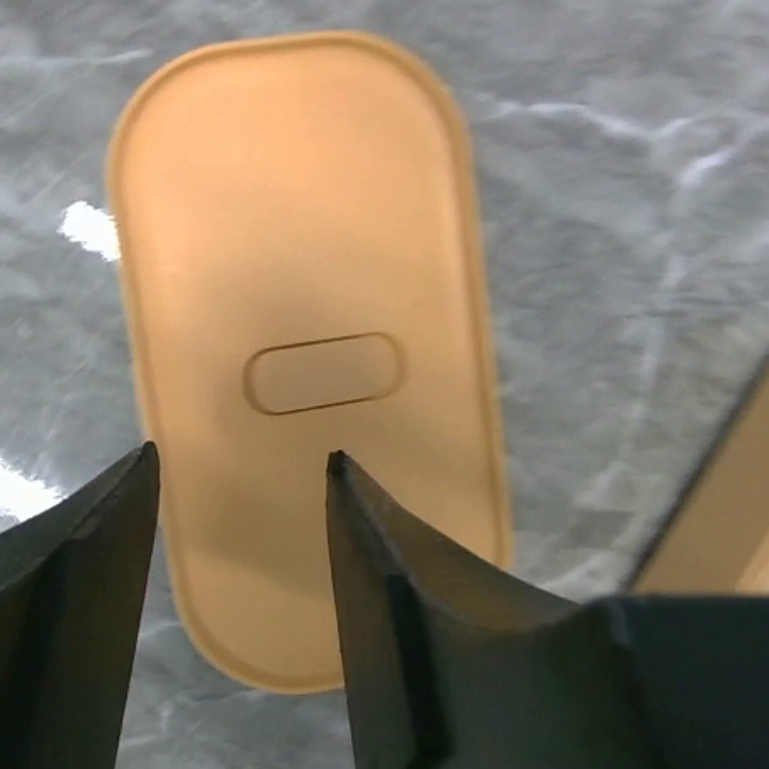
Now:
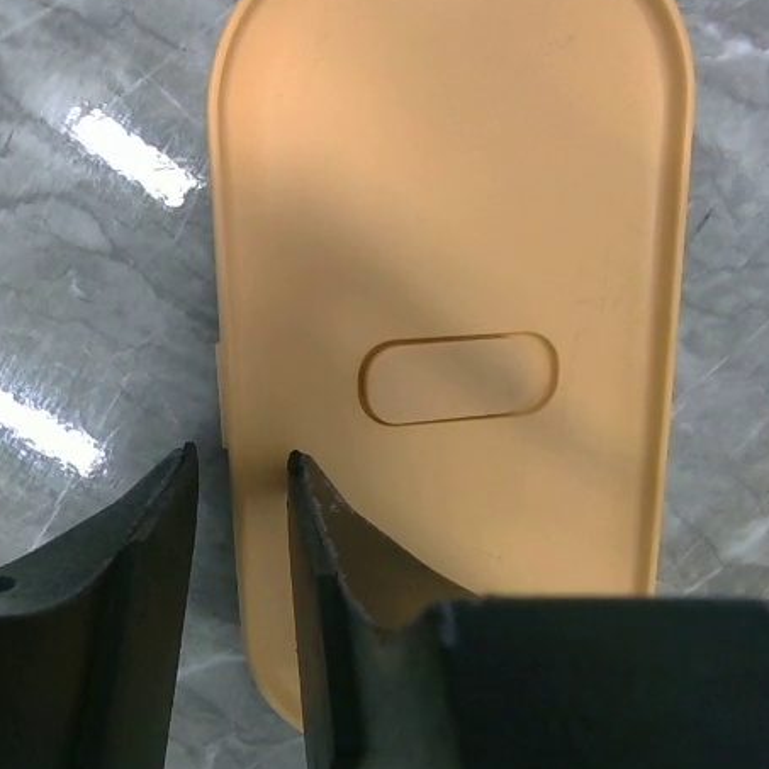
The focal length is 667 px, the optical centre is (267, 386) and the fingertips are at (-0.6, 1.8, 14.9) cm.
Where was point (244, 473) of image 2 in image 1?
[169, 468]
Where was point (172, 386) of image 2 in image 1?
[104, 400]
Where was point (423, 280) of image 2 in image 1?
[288, 301]
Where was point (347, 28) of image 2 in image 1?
[208, 122]
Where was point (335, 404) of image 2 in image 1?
[227, 402]
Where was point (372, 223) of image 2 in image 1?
[243, 261]
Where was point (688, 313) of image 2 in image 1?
[507, 307]
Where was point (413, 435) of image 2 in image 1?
[294, 421]
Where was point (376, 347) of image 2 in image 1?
[255, 353]
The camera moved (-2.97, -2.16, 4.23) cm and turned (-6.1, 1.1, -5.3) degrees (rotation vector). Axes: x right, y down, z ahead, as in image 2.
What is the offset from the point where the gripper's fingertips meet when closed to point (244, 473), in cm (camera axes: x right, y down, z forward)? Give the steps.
In image 1: (169, 468)
Lens distortion: small
With the camera's turn undone = (169, 468) rotated by (6.1, -1.1, 5.3) degrees = (153, 387)
Disparity in x = 153 − 244 = -91 px
Pixels from centre = 153 − 267 = -114 px
Depth = (focal length × move right − pixels from centre × move ahead) / disparity = (667 × (-2.97) − (-114) × 4.23) / (-91) = (-1980.99 − (-482.22)) / (-91) = -1498.77 / (-91) = 16.5 cm
Right of the camera = (x − centre x) × depth / focal length = (244 − 267) × 16.5 / 667 = -0.6 cm
Down from the camera = (y − centre y) × depth / focal length = (473 − 386) × 16.5 / 667 = 2.2 cm
Offset = (right, down, depth) − fingertips = (-0.6, 2.2, 16.5) − (-0.6, 1.8, 14.9) = (0.0, 0.4, 1.6) cm
If I closed now, would that point be between the fingertips? maybe
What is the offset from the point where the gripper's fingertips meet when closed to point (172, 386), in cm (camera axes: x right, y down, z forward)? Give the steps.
In image 1: (104, 400)
Lens distortion: small
With the camera's turn undone = (104, 400) rotated by (6.1, -1.1, 5.3) degrees = (92, 313)
Disparity in x = 92 − 172 = -80 px
Pixels from centre = 92 − 267 = -175 px
Depth = (focal length × move right − pixels from centre × move ahead) / disparity = (667 × (-2.97) − (-175) × 4.23) / (-80) = (-1980.99 − (-740.25)) / (-80) = -1240.74 / (-80) = 15.5 cm
Right of the camera = (x − centre x) × depth / focal length = (172 − 267) × 15.5 / 667 = -2.2 cm
Down from the camera = (y − centre y) × depth / focal length = (386 − 386) × 15.5 / 667 = 0.0 cm
Offset = (right, down, depth) − fingertips = (-2.2, 0.0, 15.5) − (-0.6, 1.8, 14.9) = (-1.6, -1.8, 0.6) cm
If I closed now, would that point be between the fingertips? no
